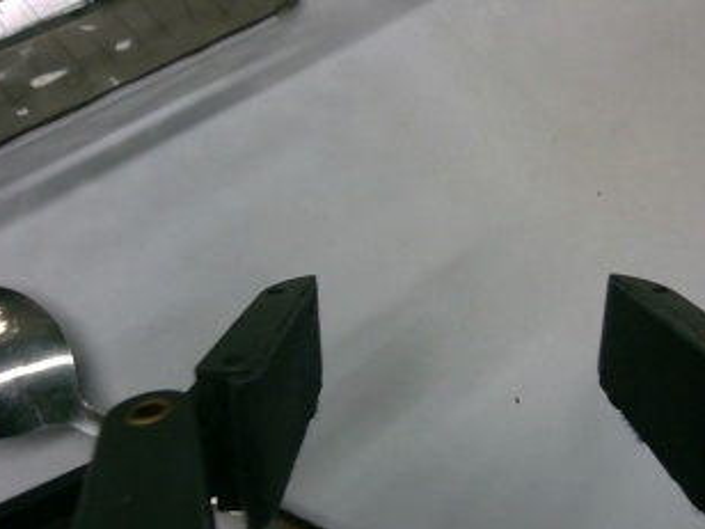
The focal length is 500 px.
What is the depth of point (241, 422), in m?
0.065
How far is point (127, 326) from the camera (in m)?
0.135
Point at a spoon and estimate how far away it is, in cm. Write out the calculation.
Location: (1, 358)
Edge pixels: (19, 291), (19, 433)
Size in the image = 433 - 291 = 142 px
True size: about 3.7 cm
Distance from the camera = focal length * true size / size in the image = 500 * 3.7 / 142 = 13.0 cm
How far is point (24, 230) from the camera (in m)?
0.140
